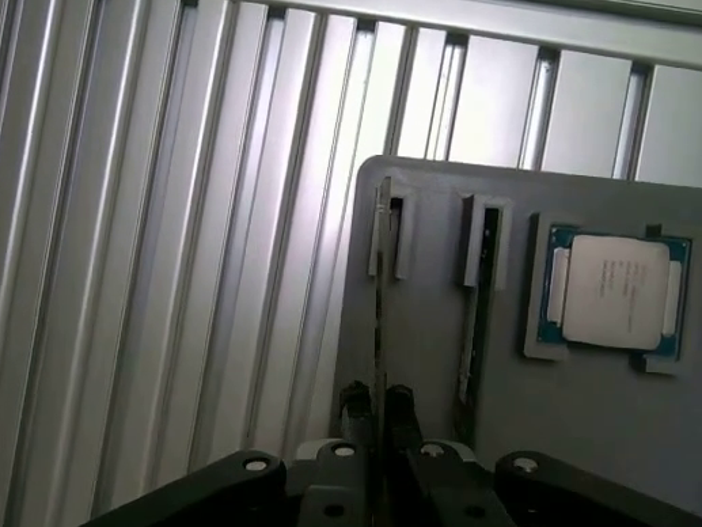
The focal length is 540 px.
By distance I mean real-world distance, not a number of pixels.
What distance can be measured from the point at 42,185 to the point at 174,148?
63 millimetres

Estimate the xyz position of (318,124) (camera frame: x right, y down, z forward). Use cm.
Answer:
(-1.4, -6.1, 23.3)

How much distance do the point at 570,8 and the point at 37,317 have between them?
27.3 cm

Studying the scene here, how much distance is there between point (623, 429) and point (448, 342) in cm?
7.8

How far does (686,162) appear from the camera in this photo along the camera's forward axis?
0.742ft

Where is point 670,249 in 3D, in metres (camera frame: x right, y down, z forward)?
(0.123, -0.006, 0.209)

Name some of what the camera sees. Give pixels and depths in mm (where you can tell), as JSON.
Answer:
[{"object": "slatted alu table", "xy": [102, 256], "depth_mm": 235}, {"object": "ram", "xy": [379, 283]}, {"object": "CPU", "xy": [613, 291], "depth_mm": 206}, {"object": "grey holder", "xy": [440, 208], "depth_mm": 221}]

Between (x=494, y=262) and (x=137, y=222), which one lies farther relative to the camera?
(x=137, y=222)

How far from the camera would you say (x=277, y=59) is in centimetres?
23.5

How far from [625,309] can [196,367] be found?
0.177 meters

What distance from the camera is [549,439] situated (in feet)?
0.725

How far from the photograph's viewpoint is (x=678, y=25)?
23.0 cm

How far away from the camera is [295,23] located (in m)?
0.232

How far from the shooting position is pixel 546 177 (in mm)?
221

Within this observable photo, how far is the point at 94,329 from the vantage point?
9.26 inches

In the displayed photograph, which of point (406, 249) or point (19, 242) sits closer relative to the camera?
point (406, 249)

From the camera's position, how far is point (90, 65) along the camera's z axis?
23.6 cm
